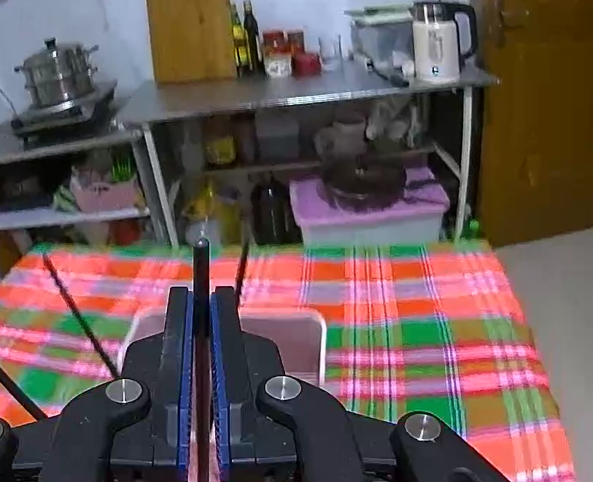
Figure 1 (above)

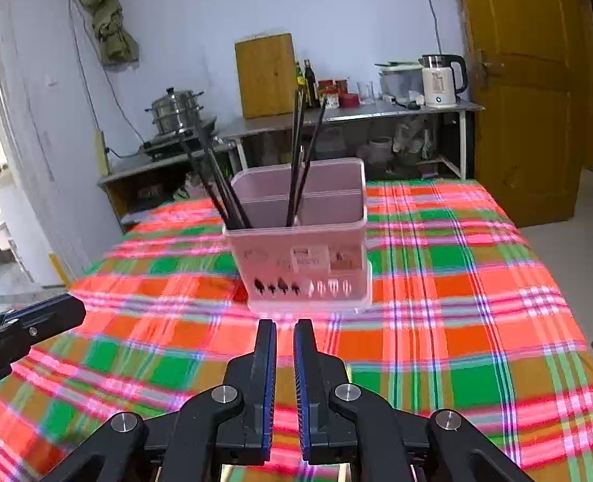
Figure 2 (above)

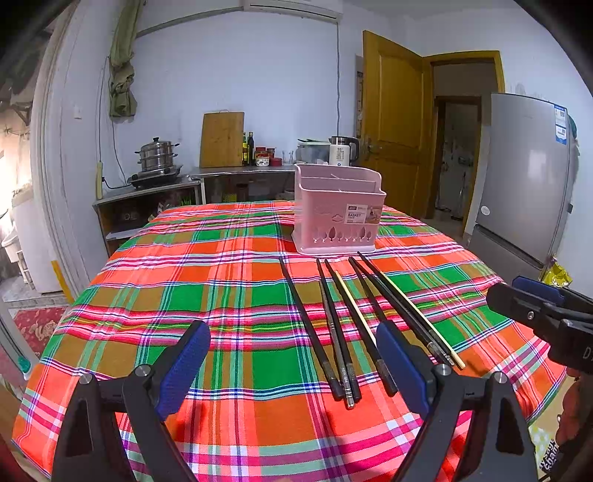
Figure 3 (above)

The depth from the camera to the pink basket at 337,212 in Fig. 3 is 0.36 meters.
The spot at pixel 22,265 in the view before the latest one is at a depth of 1.85 meters.
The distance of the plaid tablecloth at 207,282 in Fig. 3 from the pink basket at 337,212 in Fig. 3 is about 0.22 meters.
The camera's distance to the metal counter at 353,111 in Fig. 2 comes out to 1.38 meters.
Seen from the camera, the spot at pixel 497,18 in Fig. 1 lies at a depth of 1.25 meters.
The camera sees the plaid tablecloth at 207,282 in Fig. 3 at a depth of 0.30 meters.
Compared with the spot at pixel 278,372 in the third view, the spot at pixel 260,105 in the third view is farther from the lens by 1.30 meters.
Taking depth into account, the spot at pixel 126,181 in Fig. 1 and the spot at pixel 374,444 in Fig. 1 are 1.39 meters apart.
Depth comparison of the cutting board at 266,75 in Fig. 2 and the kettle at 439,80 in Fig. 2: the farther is the cutting board.
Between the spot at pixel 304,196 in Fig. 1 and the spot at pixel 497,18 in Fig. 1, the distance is 0.93 meters.
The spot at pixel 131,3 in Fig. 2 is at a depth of 1.34 meters.
